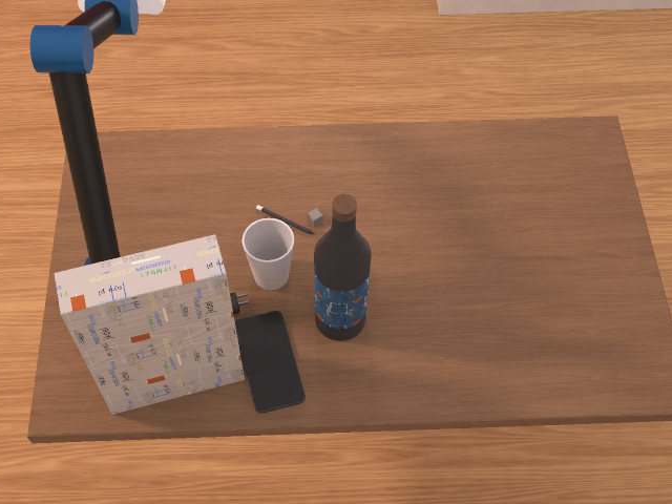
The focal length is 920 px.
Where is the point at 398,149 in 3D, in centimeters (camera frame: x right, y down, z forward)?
(10.5, -17.2, 155.1)

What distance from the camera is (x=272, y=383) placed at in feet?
4.318

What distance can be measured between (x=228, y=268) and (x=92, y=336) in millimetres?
357

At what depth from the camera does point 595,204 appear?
149.8 centimetres

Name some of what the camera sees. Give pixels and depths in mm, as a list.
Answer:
- box (153, 322): 1115 mm
- cup (269, 247): 1402 mm
- phone (269, 361): 1334 mm
- bottle (341, 274): 1201 mm

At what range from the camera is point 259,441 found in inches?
79.27

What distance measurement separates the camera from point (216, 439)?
2.014 meters

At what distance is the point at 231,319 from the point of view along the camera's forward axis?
1165mm

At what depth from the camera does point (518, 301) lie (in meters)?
1.401

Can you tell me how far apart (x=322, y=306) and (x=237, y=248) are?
220 millimetres

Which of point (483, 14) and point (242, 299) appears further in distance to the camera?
point (483, 14)

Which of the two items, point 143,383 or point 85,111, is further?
point 143,383

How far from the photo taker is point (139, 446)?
2.003 m

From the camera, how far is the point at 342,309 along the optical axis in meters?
1.277

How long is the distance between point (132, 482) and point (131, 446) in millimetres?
80

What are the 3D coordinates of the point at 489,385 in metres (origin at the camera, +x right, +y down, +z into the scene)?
(0.221, 0.192, 1.329)

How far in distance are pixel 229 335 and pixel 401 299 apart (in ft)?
1.030
